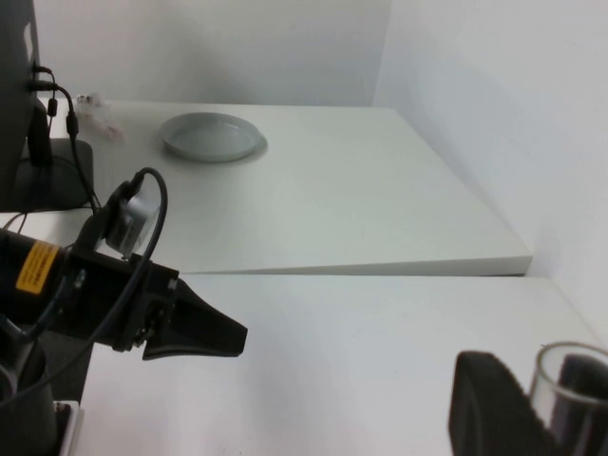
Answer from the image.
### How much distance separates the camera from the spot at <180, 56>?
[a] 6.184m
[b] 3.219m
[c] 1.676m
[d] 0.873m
c

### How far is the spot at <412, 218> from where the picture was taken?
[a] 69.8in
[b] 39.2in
b

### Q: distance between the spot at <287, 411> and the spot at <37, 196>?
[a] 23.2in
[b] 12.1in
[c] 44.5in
a

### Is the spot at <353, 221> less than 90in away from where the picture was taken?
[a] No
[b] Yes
b

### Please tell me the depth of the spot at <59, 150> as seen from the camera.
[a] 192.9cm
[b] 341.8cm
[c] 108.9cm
c

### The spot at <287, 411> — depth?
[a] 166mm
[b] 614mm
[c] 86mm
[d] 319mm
b

